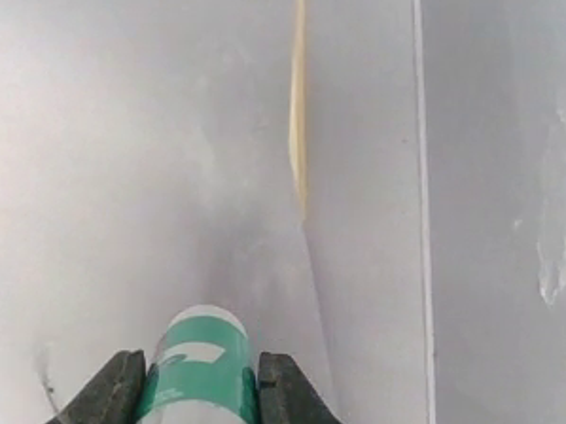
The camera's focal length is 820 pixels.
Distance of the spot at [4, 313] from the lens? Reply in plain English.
Roughly 0.197 m from the viewpoint.

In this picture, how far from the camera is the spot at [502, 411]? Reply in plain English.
The camera is 0.184 m from the spot at [502, 411].

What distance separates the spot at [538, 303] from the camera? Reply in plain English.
Roughly 0.179 m.

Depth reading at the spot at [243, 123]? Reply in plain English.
Roughly 0.182 m from the viewpoint.

